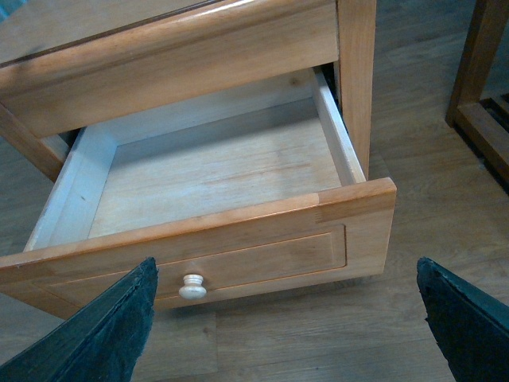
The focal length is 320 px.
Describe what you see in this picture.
A wooden drawer has been pulled out from a piece of wooden furniture above a wood-look floor, with dark gripper fingers at the lower edges.
How do I reposition the tool tip sideways and up or down so it's aimed at the pale knob near (x=192, y=287)?
The planar move that aligns the end effector with the pale knob near (x=192, y=287) is 6.4 centimeters left and 14.3 centimeters down.
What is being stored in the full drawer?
The drawer isn't full; it looks empty.
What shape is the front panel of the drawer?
It is a long rectangle.
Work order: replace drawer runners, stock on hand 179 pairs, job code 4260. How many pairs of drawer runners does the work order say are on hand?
179 pairs
